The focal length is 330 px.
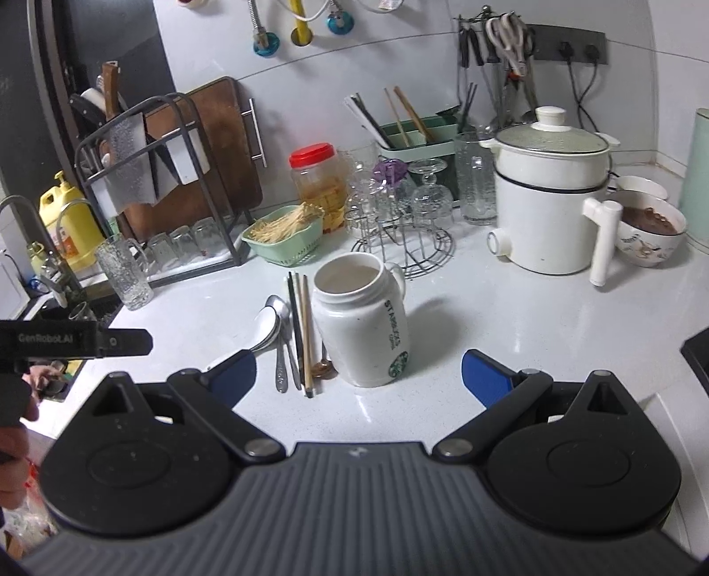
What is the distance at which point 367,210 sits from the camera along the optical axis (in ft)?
1.685

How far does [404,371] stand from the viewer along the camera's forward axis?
340mm

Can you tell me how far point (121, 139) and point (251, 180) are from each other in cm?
29.3

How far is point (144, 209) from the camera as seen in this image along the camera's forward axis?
0.642 metres

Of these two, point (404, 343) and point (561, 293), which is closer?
point (404, 343)

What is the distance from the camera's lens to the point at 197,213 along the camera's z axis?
646 mm

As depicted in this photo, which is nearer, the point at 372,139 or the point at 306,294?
the point at 306,294

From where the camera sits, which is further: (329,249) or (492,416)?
(329,249)

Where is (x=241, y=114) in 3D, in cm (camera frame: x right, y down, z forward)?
(-23.9, -32.9, 58.1)

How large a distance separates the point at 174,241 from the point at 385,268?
0.560m

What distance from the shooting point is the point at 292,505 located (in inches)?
1.61

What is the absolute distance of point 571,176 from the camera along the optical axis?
0.309 meters

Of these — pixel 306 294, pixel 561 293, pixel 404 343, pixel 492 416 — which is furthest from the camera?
pixel 306 294

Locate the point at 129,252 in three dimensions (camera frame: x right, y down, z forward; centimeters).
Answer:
(-47.9, -4.8, 56.5)

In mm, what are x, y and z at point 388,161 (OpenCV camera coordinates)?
(48, -185, 509)

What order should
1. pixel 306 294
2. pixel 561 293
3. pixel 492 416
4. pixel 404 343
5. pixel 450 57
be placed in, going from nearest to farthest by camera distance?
1. pixel 492 416
2. pixel 404 343
3. pixel 561 293
4. pixel 306 294
5. pixel 450 57

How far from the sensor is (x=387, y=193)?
1.634 feet

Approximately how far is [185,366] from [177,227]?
37.8cm

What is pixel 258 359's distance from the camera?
1.314 ft

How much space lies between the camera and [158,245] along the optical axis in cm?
65.2

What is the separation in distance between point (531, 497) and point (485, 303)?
377mm

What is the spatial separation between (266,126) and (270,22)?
0.760 ft

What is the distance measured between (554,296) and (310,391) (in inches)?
12.61
